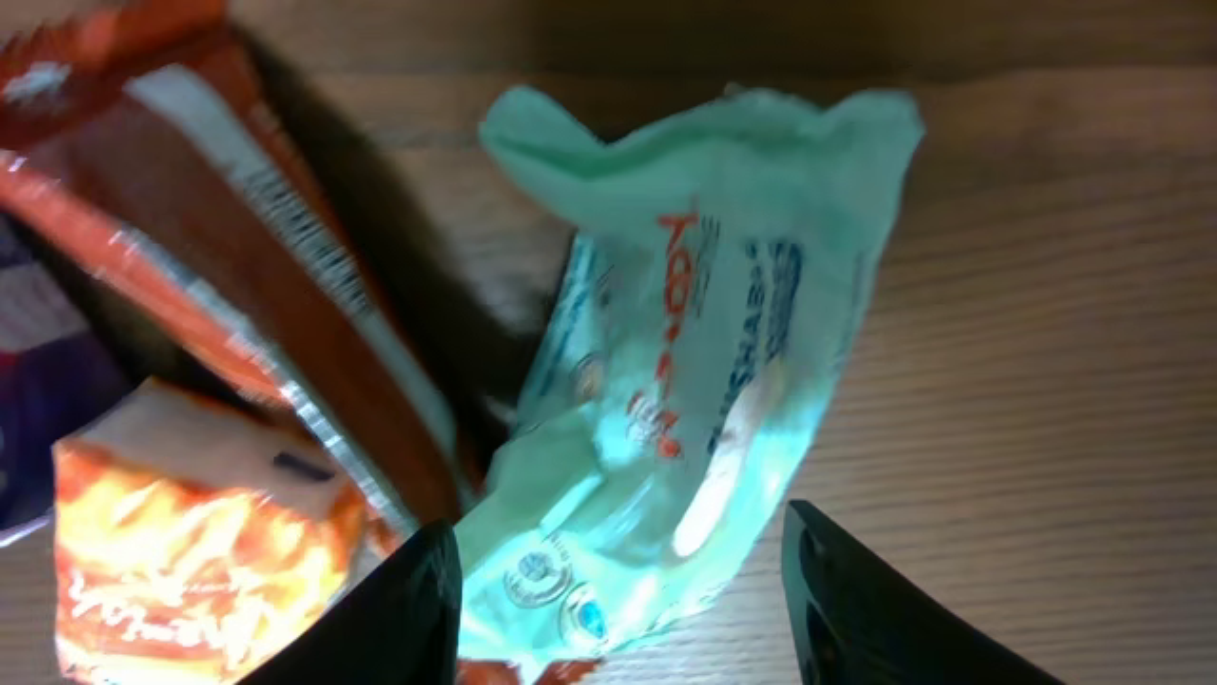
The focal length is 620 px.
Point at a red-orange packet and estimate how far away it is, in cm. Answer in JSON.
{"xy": [154, 174], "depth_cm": 9.5}
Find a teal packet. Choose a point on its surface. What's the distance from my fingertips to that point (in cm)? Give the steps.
Where the fingertips would meet: at (601, 566), depth ≈ 9.5 cm
Teal packet: at (729, 208), depth ≈ 10.6 cm
Forward = object depth - fingertip depth = 10.6 - 9.5 = 1.1 cm
Right of the fingertips ≈ 2.2 cm
Down from the fingertips ≈ -5.8 cm
Total distance = √(forward² + right² + down²) = √(1.1² + 2.2² + (-5.8)²) = 6.3 cm
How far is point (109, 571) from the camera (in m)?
0.114
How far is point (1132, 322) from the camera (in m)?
0.135
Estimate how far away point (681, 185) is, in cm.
11.0
